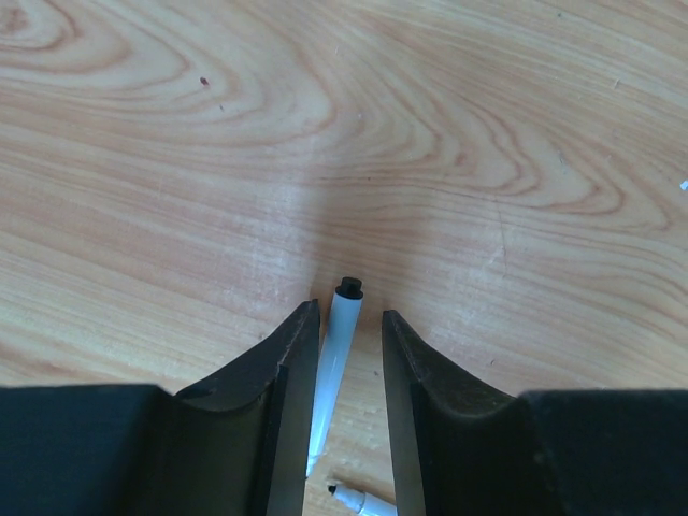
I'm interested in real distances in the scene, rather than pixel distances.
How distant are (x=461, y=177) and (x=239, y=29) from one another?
0.085 m

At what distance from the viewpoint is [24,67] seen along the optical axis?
5.35 inches

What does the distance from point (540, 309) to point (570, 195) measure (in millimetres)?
41

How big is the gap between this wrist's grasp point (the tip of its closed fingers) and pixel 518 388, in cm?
7.2

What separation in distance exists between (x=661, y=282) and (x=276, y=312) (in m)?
0.137

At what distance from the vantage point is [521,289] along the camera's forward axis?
0.148m

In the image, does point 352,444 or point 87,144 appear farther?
point 352,444

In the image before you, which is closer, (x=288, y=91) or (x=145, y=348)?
(x=288, y=91)

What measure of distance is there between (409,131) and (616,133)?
6.7 cm

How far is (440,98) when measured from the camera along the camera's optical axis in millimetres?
133

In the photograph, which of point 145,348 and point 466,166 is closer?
point 466,166

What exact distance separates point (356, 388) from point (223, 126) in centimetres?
10.6

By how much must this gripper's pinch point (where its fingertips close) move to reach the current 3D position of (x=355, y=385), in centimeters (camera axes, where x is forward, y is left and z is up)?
(1.2, -0.3, -2.9)

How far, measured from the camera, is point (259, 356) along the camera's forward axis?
0.096 metres

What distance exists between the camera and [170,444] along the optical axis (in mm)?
39

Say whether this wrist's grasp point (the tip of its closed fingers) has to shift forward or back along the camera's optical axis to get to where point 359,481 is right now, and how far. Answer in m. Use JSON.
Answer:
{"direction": "forward", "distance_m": 0.023}

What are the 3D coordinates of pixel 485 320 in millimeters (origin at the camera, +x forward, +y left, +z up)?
(152, -49, -21)

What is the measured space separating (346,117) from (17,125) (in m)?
0.112

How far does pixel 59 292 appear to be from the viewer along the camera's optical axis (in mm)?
156

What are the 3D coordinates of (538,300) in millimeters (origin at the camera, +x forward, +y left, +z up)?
(149, -67, -14)

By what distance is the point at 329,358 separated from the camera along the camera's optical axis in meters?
0.152

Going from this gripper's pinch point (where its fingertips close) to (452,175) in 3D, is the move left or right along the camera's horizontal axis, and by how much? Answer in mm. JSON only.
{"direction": "right", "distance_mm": 34}

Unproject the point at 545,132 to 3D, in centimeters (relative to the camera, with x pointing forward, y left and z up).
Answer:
(13.4, -6.3, 4.2)

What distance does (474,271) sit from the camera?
14.7cm

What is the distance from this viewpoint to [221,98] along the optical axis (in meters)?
0.136
